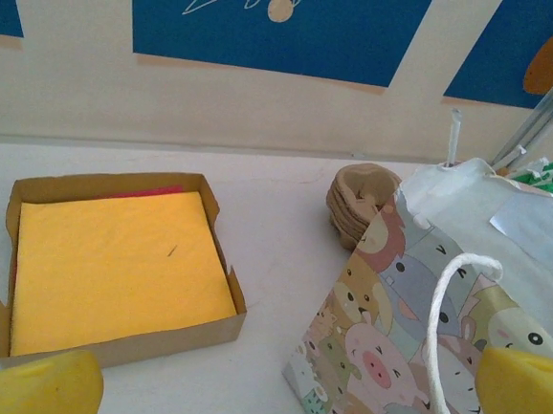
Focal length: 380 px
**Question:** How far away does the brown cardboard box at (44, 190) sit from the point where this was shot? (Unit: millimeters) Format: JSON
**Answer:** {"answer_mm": 415}

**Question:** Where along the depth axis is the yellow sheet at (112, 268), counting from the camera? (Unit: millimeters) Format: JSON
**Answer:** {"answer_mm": 401}

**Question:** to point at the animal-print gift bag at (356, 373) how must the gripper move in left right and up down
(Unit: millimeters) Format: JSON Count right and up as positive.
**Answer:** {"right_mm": 52, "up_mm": -142}

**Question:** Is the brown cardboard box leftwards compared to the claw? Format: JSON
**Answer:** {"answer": true}

